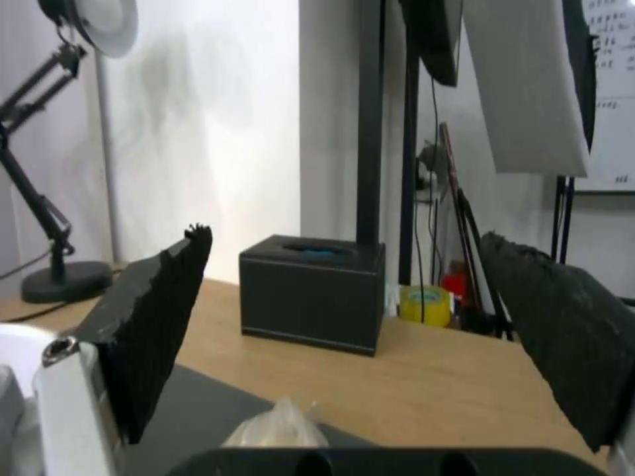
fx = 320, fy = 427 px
Distance, the black tissue box located at (311, 294) to the yellow tape roll located at (436, 312)? Measure in cm. Return JSON.
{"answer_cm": 53.6}
So which is further, point (592, 395) or the yellow tape roll located at (436, 312)? Return JSON.
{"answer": "yellow tape roll located at (436, 312)"}
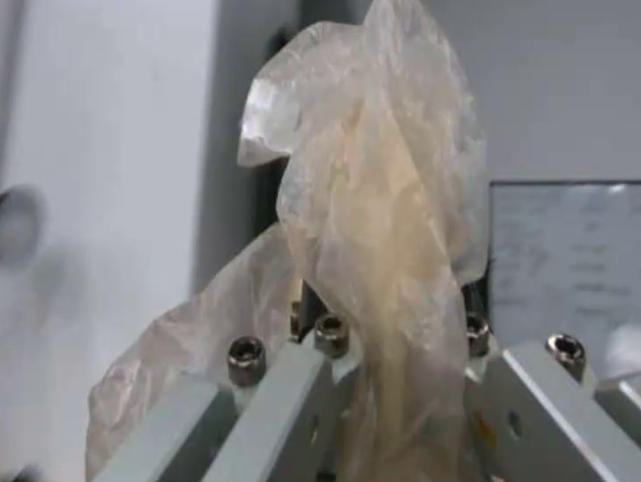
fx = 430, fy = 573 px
Distance, point (63, 116) to point (55, 281)? Measure in cm. Return JSON.
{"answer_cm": 28.5}
So which is further, point (544, 306) or point (101, 335)? Return JSON.
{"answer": "point (544, 306)"}
